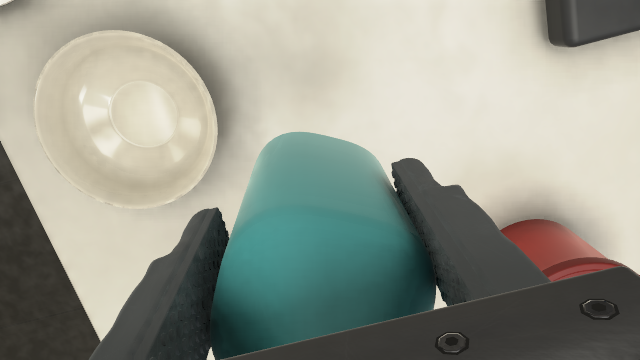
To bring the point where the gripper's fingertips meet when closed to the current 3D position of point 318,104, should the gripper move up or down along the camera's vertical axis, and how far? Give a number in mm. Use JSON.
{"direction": "up", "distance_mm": 73}

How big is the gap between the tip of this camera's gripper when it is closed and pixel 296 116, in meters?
0.202

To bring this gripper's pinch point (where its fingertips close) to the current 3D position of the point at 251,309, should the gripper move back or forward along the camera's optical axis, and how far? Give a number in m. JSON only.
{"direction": "back", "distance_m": 0.071}

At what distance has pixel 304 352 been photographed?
71 mm

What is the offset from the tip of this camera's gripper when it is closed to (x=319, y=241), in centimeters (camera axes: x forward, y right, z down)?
(-6.7, 0.3, 0.3)

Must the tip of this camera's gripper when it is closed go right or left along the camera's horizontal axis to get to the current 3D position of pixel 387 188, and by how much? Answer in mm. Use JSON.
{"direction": "right", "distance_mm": 28}

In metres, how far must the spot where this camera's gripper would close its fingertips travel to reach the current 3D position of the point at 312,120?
0.201

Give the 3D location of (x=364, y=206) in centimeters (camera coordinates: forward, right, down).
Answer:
(13.7, 1.3, 0.8)

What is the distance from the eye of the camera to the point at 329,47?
359 mm

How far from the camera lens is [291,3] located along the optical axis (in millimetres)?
348

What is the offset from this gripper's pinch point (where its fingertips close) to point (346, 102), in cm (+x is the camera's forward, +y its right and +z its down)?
(18.8, 2.5, -7.5)

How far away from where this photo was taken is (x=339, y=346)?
7.1 cm

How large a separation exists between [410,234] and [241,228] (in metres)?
0.047

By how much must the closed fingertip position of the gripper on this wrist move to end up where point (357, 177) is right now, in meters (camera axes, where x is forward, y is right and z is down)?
(-0.022, 0.017, -0.014)

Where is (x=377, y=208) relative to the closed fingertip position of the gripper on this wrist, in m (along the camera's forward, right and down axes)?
(-0.046, 0.021, -0.004)

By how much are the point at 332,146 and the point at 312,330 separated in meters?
0.104

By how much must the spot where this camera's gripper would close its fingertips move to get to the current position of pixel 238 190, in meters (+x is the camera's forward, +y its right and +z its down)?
(0.210, -0.066, -0.004)

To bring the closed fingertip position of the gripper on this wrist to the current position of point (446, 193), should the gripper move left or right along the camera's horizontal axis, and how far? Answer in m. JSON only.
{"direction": "right", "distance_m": 0.041}

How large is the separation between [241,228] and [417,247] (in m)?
0.049

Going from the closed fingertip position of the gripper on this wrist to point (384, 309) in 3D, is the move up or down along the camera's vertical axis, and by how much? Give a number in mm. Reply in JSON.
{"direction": "down", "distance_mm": 19}
